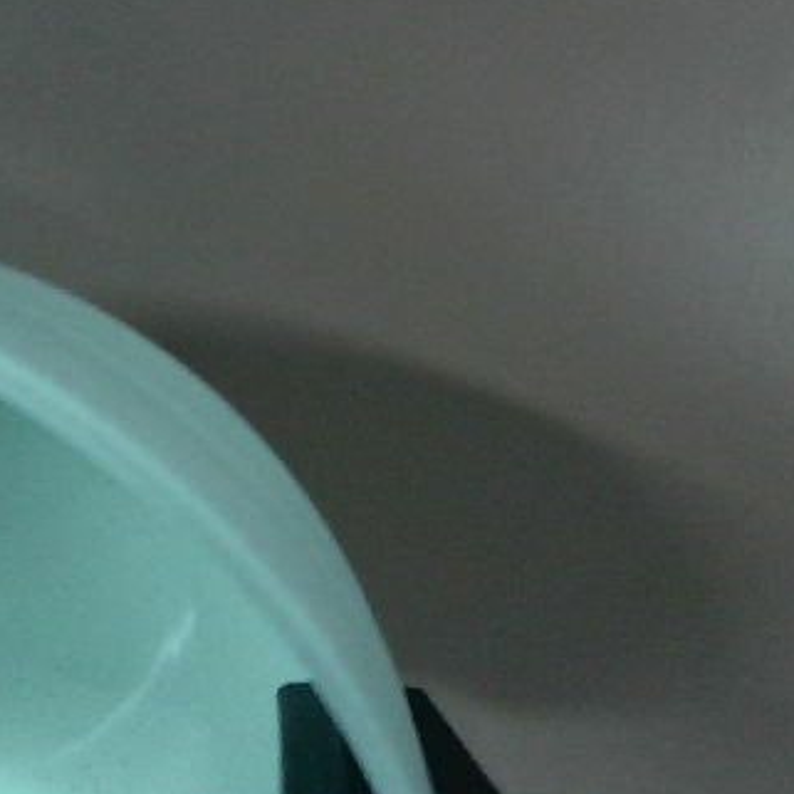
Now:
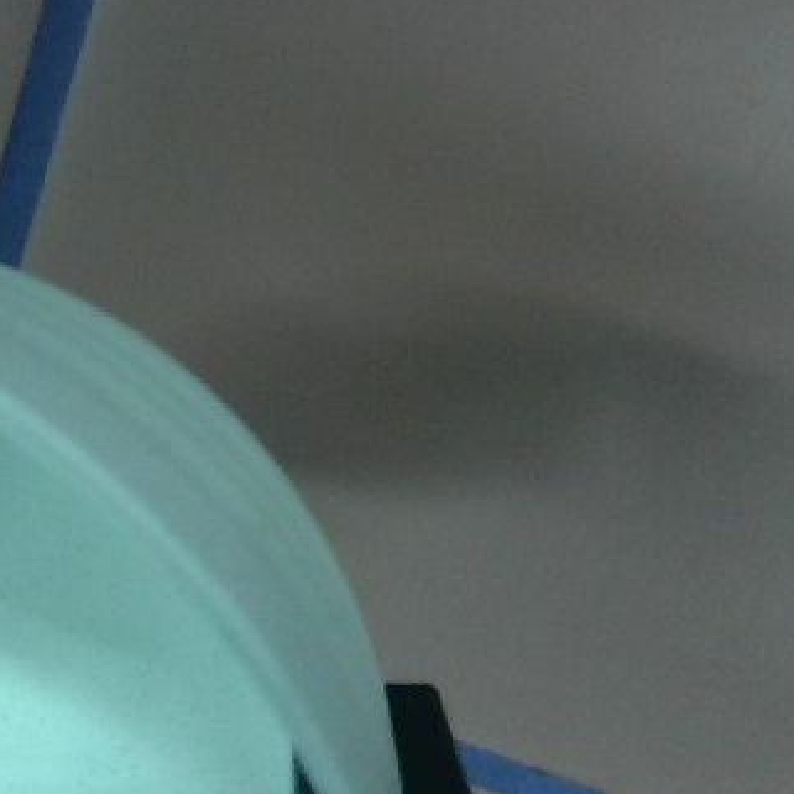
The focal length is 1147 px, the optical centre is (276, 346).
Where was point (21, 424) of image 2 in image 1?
moved
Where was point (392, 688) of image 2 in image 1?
on the gripper
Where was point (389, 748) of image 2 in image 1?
on the gripper
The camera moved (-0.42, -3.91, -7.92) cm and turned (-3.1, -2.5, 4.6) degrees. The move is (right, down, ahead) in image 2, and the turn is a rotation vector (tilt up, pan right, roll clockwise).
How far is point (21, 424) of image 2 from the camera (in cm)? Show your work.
Same point in image 1: it moved, so can't triangulate
Depth by eye ≈ 12.1 cm
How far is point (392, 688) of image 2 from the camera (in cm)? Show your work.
Same point in image 1: it moves with the camera, so can't triangulate
Depth by eye ≈ 15.4 cm
